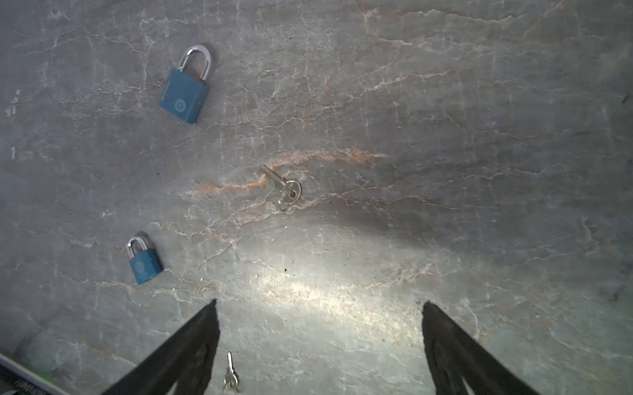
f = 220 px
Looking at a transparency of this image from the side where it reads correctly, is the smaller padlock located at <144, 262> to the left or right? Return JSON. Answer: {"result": "left"}
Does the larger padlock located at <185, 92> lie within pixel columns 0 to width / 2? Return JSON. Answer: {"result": "yes"}
